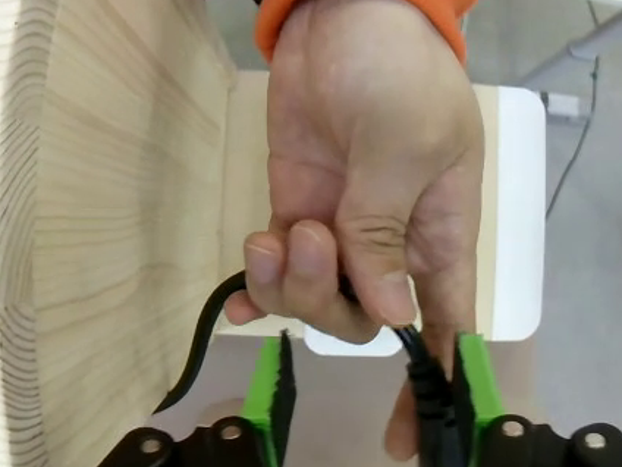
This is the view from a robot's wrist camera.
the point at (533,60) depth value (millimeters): 1328
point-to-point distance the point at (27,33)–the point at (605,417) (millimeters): 1650
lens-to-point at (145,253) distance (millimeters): 213
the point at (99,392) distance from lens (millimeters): 159
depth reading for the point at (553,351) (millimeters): 1337
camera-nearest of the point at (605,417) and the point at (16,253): point at (16,253)
